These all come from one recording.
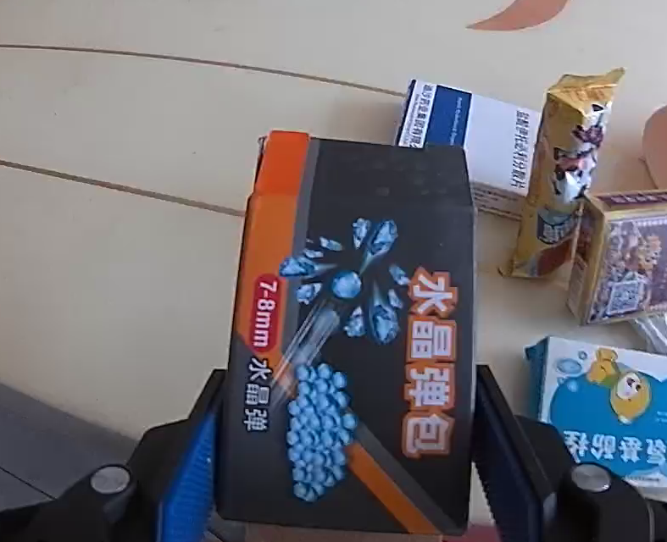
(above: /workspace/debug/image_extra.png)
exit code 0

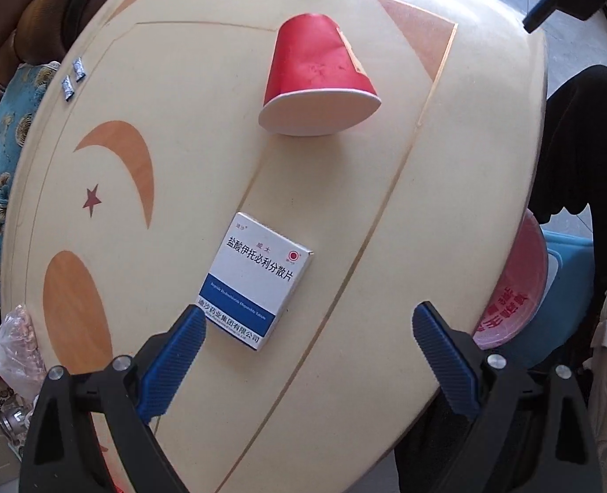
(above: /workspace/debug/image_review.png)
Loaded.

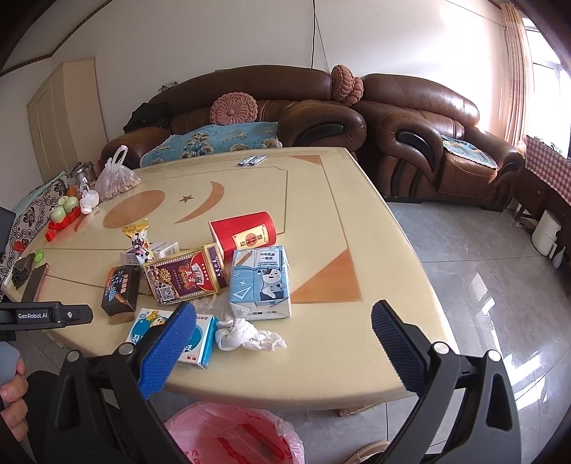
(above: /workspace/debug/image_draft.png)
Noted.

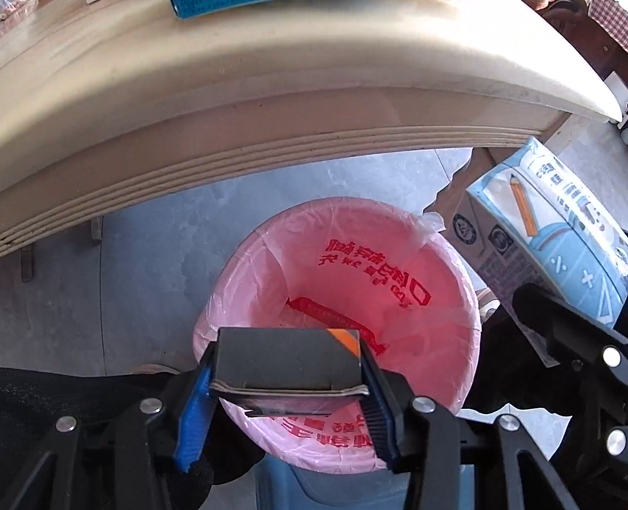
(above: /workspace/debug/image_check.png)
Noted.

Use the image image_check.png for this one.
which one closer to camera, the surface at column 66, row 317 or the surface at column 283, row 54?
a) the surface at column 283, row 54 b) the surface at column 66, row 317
a) the surface at column 283, row 54
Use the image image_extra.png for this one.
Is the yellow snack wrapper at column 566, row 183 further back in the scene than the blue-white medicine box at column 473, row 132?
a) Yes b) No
b) No
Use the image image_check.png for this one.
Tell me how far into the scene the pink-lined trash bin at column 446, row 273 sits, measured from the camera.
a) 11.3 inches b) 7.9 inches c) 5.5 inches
a) 11.3 inches
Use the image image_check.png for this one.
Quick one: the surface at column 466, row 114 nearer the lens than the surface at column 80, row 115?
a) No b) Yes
a) No
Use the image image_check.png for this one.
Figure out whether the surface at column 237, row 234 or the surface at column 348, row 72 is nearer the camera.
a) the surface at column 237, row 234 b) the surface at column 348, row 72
b) the surface at column 348, row 72
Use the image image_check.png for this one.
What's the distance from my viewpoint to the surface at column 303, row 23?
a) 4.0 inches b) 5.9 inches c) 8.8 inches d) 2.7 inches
a) 4.0 inches
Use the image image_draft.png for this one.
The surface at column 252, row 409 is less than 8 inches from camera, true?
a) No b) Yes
a) No
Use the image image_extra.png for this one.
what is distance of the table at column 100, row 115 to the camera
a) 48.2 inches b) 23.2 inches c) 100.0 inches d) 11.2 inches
d) 11.2 inches
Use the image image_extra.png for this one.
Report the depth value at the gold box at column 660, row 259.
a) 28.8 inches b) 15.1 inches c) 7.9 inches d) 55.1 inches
c) 7.9 inches
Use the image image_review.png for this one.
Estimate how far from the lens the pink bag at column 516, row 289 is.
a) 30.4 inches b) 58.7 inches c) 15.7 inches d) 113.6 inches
c) 15.7 inches
